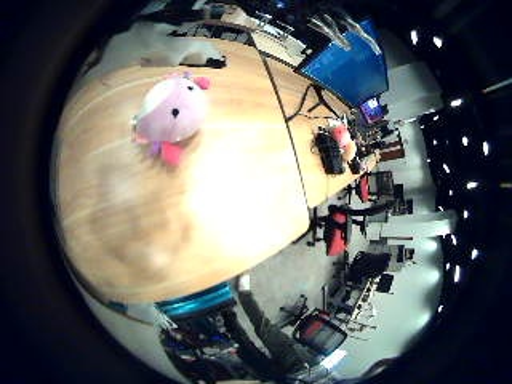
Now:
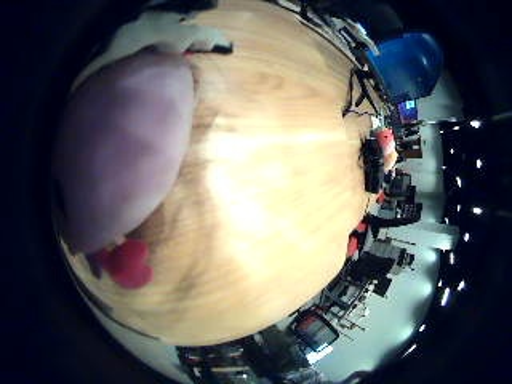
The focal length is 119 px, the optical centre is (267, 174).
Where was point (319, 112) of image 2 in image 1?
[263, 114]
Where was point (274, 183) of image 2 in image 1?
[237, 141]
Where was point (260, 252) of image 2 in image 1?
[230, 173]
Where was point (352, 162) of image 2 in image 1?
[306, 150]
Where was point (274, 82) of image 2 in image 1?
[238, 102]
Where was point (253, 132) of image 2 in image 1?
[228, 121]
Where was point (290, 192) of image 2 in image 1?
[245, 147]
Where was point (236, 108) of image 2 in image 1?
[221, 112]
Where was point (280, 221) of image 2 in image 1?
[241, 159]
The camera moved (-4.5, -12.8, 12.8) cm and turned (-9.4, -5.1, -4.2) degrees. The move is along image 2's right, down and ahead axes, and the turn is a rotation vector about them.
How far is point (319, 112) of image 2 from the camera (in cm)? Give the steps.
In image 1: (263, 114)
Lens distortion: too large to triangulate
Estimated depth ≈ 15.0 cm
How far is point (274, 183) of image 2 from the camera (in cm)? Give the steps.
In image 1: (237, 141)
Lens distortion: small
Without the rotation = (237, 141) rotated by (9.4, 5.1, 4.2) degrees = (250, 118)
Parallax in y = 118 − 183 = -65 px
Pixels from centre = 118 − 174 = -56 px
Depth = (focal length × move down − pixels from centre × move ahead) ÷ parallax = (119 × (-12.8) − (-56) × 12.8) ÷ (-65) = (-1523.2 − (-716.8)) ÷ (-65) = -806.4 ÷ (-65) = 12.4 cm
